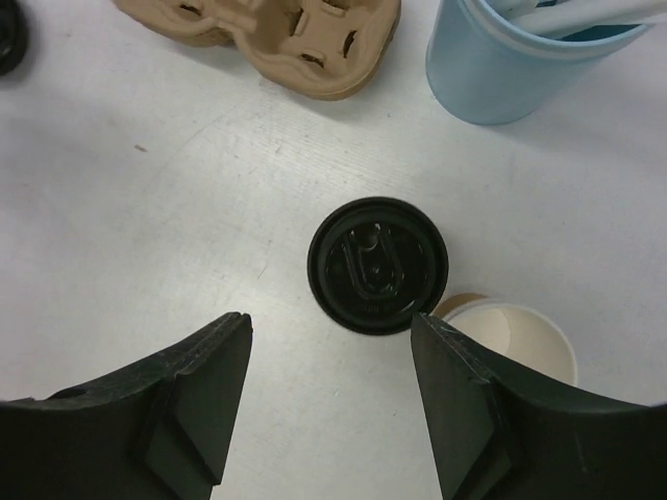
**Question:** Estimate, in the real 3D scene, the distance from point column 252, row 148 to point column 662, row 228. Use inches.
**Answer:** Best guess: 13.4 inches.

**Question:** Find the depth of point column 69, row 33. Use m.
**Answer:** Its depth is about 0.369 metres.

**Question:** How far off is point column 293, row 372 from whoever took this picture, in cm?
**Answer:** About 36.9 centimetres from the camera.

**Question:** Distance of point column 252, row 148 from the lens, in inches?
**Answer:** 14.0 inches, roughly.

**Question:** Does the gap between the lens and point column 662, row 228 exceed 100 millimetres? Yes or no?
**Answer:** yes

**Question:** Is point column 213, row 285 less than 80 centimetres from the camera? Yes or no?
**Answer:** yes

